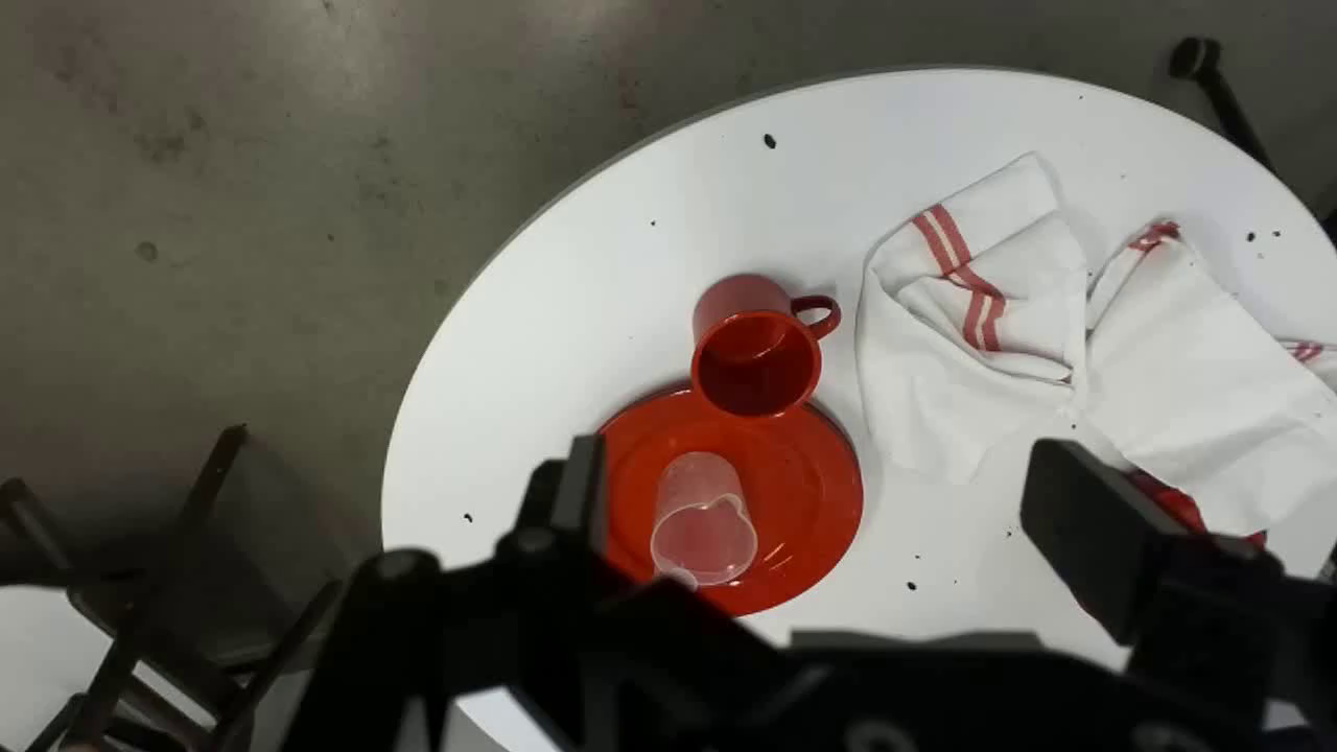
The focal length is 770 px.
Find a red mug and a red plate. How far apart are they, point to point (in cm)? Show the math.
Red mug: at (758, 353), depth ≈ 62.1 cm
Red plate: at (791, 452), depth ≈ 66.0 cm
Gap across the image ≈ 9.0 cm
Depth gap = 66.0 - 62.1 = 3.9 cm
Total distance = sqrt(gap across the image^2 + depth gap^2) = sqrt(9.0^2 + 3.9^2) = 9.8 cm
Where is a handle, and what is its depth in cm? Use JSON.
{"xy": [815, 301], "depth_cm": 59.3}
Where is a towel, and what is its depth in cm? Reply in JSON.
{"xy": [972, 299], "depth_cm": 57.5}
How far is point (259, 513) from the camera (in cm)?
182.6
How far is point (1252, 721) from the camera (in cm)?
7.8
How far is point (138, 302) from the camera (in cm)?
154.2
